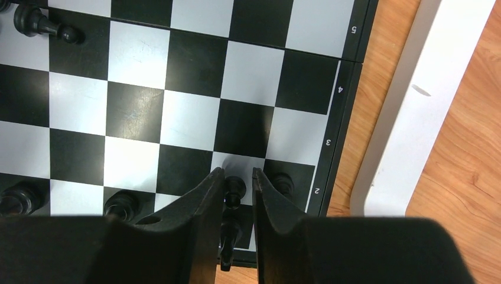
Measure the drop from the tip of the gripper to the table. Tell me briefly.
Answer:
I'd estimate 2.3 cm.
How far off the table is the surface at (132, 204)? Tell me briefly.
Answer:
Its height is 2.0 cm.
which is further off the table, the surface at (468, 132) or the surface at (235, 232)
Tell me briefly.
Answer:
It's the surface at (235, 232).
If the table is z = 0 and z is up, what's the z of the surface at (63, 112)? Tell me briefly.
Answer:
It's 1.7 cm up.
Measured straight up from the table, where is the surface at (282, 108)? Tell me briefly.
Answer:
It's 1.6 cm up.
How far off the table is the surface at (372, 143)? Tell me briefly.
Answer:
It's 0.0 cm up.
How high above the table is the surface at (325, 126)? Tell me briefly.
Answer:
Its height is 1.6 cm.
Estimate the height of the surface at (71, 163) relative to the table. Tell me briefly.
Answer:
Its height is 1.7 cm.
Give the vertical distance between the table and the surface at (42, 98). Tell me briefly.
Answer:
Its height is 1.7 cm.
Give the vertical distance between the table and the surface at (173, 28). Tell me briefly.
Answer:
Its height is 1.7 cm.
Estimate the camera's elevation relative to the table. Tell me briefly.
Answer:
The camera is at 16.5 cm.
